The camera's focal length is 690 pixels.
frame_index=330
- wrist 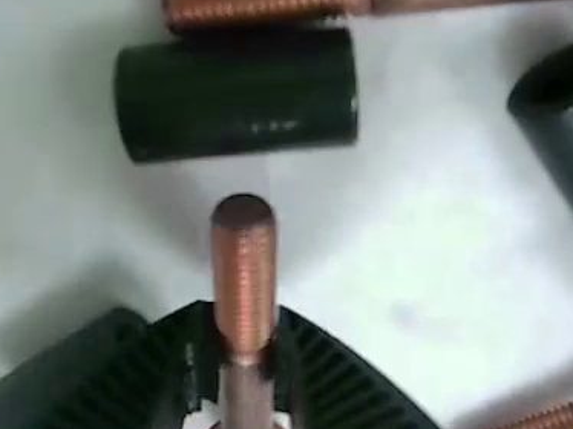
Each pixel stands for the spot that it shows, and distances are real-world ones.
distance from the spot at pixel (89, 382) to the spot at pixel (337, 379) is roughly 38 millimeters
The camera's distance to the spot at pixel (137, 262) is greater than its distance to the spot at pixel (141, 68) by 27 millimeters.
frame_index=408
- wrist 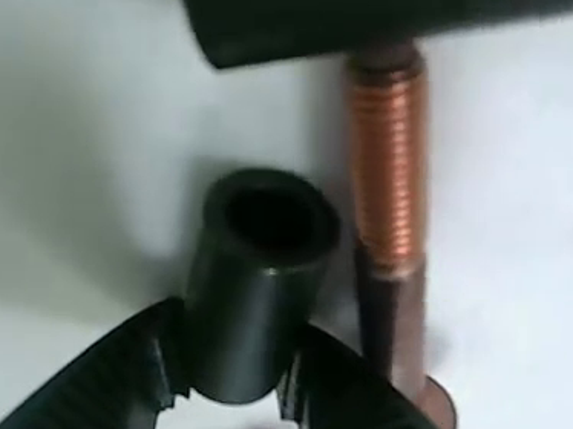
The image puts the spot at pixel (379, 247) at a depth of 98 millimeters.
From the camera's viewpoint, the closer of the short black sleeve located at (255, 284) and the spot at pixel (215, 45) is the spot at pixel (215, 45).
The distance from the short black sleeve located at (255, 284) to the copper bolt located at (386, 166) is 25 millimeters.
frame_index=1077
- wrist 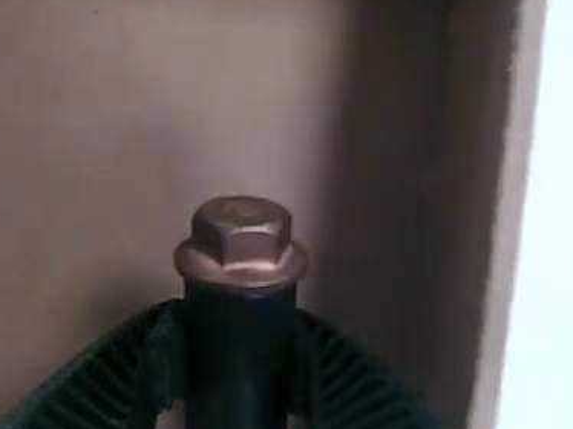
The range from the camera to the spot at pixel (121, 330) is 122 millimeters.
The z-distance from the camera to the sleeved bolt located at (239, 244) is 115 millimeters.
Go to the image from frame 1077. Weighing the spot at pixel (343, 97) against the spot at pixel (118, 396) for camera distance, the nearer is the spot at pixel (118, 396).
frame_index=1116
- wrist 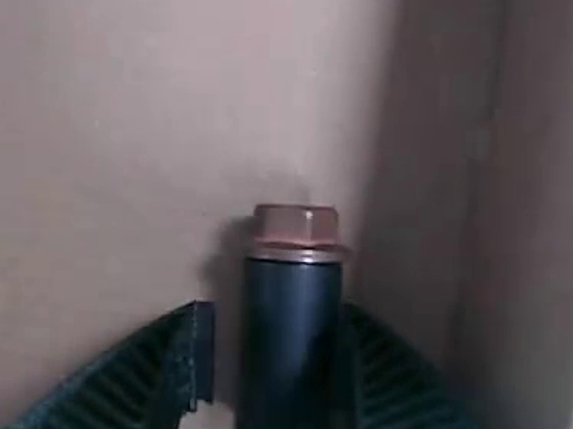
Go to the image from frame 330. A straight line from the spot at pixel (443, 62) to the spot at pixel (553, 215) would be 34 millimeters long.
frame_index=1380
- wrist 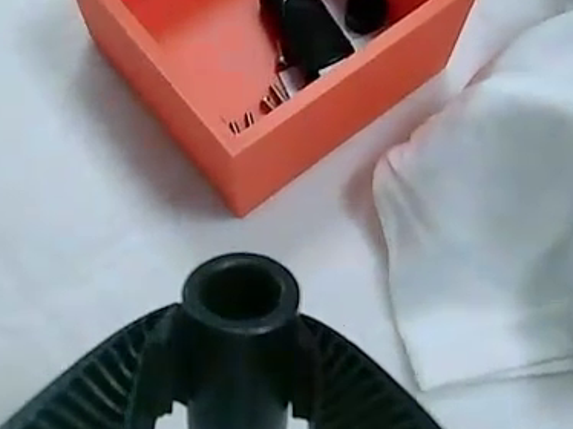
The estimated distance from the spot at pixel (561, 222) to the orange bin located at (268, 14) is 129 millimeters.
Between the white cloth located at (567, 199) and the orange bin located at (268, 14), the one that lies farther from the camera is the orange bin.
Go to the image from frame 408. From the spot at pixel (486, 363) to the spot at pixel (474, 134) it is 52 millimeters.
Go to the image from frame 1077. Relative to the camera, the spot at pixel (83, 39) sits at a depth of 178 millimeters.
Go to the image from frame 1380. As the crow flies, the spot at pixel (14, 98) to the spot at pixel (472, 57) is 173 millimeters.
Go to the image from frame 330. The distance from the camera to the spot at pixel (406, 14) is 98 millimeters.
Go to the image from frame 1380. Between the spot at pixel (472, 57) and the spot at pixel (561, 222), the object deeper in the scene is the spot at pixel (472, 57).
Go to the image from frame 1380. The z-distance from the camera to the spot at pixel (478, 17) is 270 millimeters.
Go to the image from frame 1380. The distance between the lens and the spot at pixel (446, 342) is 224 millimeters.
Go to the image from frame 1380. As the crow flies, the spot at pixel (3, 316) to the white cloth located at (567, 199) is 183 millimeters.
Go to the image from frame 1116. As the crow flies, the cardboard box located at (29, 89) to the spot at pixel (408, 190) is 83 millimeters.
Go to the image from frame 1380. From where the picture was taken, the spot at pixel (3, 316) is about 229 millimeters away.
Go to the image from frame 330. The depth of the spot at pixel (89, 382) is 105 millimeters.
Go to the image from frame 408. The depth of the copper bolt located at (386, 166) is 88 millimeters.
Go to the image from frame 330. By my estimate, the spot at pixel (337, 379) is 107 millimeters from the camera.
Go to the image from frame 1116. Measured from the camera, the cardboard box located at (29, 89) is 147 millimeters away.
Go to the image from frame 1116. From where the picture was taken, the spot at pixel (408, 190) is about 144 millimeters away.
